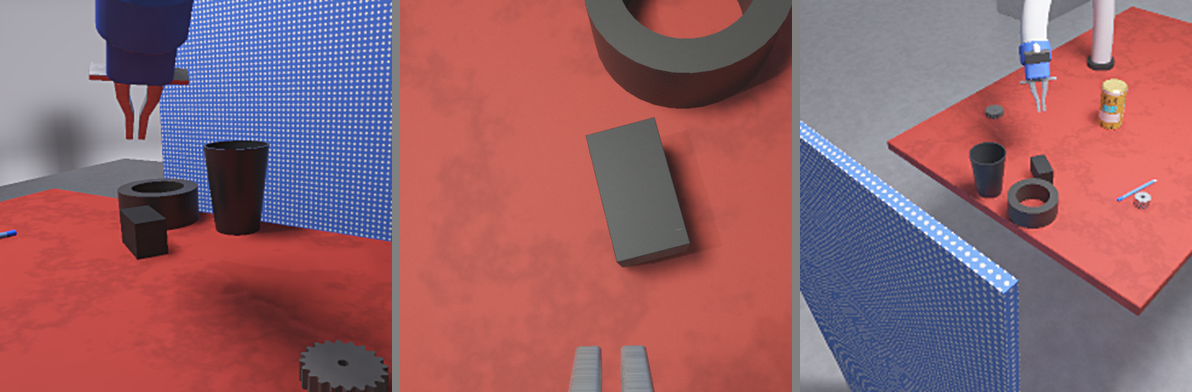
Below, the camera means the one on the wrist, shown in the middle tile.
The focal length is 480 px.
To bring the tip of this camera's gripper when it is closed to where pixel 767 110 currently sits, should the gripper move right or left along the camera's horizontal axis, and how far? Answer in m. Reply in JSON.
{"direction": "right", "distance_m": 0.100}

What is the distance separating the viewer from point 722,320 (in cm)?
26.2

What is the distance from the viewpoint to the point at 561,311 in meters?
0.274

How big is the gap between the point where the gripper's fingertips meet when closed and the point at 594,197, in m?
0.164

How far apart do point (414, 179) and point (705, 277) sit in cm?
18.8

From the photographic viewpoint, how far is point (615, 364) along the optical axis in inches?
10.40

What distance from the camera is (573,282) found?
27.7 centimetres

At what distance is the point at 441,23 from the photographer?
324 mm

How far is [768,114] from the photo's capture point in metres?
0.282

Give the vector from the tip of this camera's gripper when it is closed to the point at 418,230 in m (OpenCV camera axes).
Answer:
(-0.113, -0.023, 0.167)

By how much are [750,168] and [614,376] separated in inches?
5.61

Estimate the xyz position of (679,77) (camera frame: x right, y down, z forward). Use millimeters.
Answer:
(44, -62, 250)

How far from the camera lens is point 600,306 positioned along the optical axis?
272 mm

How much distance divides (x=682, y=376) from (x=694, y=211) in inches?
3.61

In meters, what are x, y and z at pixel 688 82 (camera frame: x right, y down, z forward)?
(0.049, -0.061, 0.254)

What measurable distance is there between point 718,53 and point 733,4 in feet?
0.258

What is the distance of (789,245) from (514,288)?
0.160m

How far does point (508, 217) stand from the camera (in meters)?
0.290

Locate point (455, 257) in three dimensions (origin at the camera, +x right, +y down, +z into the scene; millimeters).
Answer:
(-84, 37, 289)

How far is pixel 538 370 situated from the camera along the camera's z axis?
26.9 cm

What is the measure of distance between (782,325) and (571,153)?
0.515 feet
